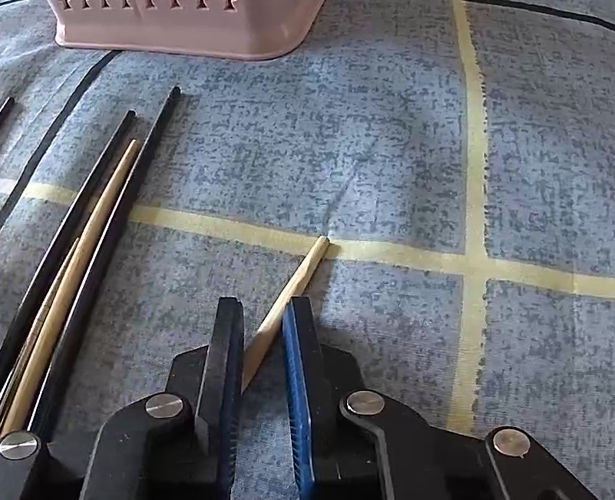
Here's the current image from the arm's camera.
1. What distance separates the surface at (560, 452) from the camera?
About 10.4 cm
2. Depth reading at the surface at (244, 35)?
About 18.9 cm
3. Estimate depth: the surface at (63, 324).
About 13.5 cm
